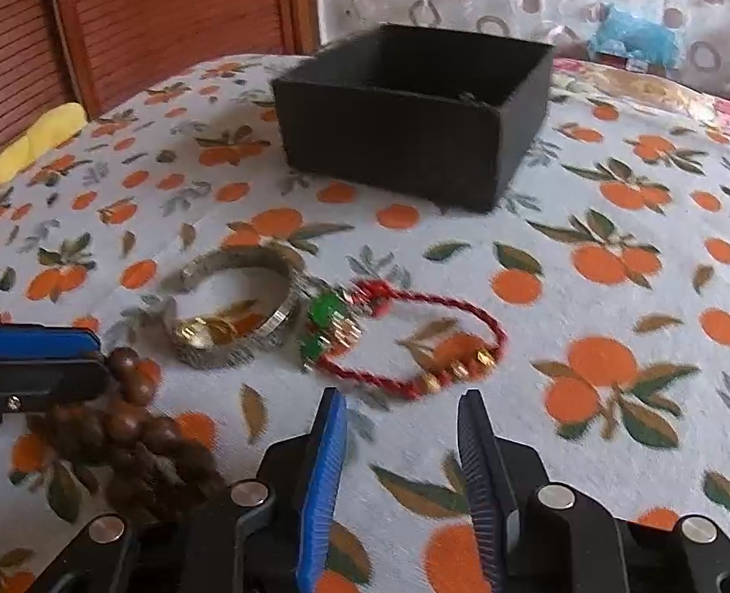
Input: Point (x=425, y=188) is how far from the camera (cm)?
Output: Approx. 23.3 cm.
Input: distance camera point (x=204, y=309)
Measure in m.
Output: Approx. 0.197 m.
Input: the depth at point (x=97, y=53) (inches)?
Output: Approx. 30.2 in.
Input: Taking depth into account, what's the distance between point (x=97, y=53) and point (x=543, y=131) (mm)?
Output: Approx. 907 mm.
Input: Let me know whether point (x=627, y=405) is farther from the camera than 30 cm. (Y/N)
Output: N.
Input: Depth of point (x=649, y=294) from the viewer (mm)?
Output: Approx. 179 mm.
